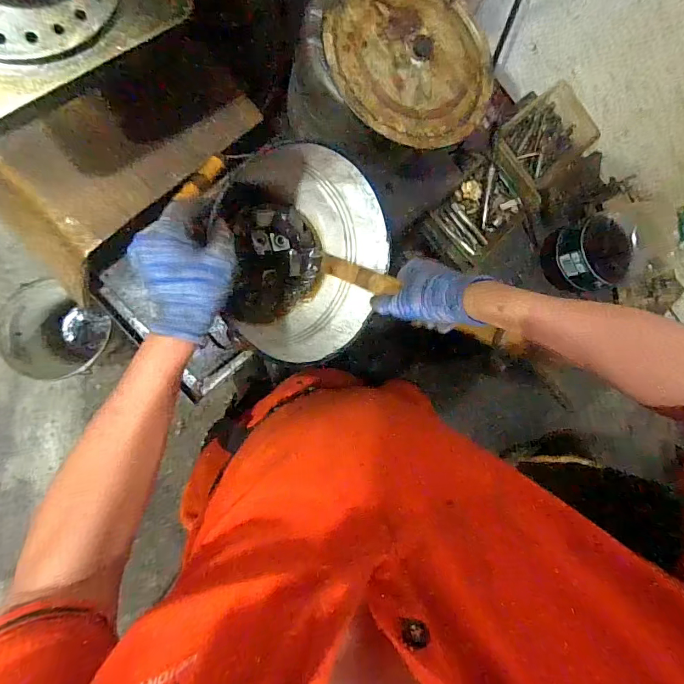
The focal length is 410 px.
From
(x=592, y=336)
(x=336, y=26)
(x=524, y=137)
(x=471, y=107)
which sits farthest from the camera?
(x=524, y=137)

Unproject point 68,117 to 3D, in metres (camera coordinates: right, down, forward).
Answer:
(-0.366, -0.308, 0.553)

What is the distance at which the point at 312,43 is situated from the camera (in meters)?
0.500

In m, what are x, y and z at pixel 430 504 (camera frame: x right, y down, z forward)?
(0.055, 0.095, 0.258)

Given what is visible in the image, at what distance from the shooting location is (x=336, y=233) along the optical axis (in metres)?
0.573

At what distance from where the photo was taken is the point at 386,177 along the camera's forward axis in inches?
27.27

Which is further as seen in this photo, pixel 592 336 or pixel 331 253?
pixel 331 253

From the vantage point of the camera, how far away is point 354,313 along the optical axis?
551 millimetres

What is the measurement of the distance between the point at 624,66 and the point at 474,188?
0.488 meters

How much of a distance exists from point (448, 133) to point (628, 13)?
0.707 metres

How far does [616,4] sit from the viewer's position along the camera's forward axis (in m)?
0.793

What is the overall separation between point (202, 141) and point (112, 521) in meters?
0.514

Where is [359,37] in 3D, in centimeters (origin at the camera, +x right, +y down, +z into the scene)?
(2.4, -40.2, 49.5)

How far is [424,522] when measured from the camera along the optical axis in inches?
9.54

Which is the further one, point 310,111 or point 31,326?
point 31,326

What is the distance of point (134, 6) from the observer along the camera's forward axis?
39.4 cm

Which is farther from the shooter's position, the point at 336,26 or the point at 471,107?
the point at 471,107

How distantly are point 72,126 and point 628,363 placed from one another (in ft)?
2.332

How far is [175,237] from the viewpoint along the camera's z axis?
33.3cm

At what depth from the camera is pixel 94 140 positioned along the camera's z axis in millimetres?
574

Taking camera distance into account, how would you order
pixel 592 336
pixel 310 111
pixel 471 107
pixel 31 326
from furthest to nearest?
1. pixel 31 326
2. pixel 310 111
3. pixel 471 107
4. pixel 592 336

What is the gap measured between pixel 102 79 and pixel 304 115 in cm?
28.2

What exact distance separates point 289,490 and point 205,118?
556mm
